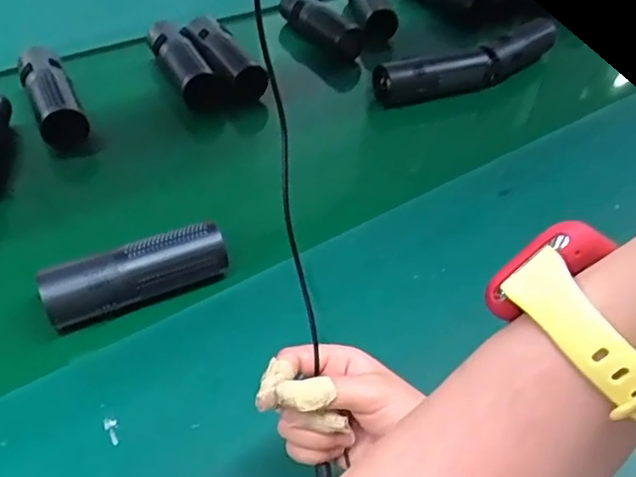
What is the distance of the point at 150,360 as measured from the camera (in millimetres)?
494

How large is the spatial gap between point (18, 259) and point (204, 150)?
0.272 m

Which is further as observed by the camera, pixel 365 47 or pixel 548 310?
pixel 365 47

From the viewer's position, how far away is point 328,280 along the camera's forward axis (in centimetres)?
62.4

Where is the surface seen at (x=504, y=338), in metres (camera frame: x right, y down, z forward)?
(0.061, 0.033, 0.190)

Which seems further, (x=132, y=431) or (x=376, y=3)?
(x=376, y=3)

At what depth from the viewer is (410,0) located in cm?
102.4

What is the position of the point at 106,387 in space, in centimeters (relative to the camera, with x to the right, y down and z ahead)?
(-17.2, 12.1, 47.3)

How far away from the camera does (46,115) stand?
0.695 metres

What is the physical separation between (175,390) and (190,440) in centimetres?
4.3

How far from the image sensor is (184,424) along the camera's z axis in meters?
0.466

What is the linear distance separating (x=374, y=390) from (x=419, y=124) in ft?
2.008

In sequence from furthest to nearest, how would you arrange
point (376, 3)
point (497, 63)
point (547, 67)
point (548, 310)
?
point (376, 3), point (547, 67), point (497, 63), point (548, 310)

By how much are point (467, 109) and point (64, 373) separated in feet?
2.176

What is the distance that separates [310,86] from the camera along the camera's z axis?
103.4 cm

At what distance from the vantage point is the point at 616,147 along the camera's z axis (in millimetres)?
748

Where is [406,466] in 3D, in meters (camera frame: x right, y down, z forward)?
(0.030, 0.076, 0.194)

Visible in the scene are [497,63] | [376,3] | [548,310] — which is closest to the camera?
[548,310]

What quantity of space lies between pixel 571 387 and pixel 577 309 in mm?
23

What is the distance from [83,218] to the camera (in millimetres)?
767

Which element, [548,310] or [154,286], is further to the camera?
[154,286]

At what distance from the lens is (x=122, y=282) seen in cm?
51.9

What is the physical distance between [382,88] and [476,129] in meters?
0.257
